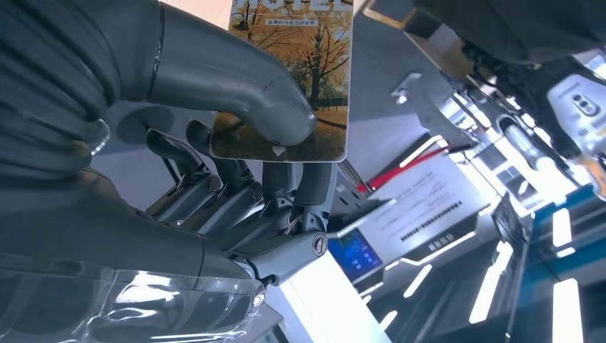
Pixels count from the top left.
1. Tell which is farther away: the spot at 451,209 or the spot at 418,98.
The spot at 451,209.
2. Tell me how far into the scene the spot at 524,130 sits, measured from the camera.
Around 1.23 m.
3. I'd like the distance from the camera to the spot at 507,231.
Around 2.36 m.
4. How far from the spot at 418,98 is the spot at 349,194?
Around 1.41 m.
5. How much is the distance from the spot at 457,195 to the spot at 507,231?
Around 0.70 m.
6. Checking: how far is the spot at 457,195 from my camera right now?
Around 3.02 m.
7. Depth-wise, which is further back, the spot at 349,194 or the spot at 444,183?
The spot at 444,183.
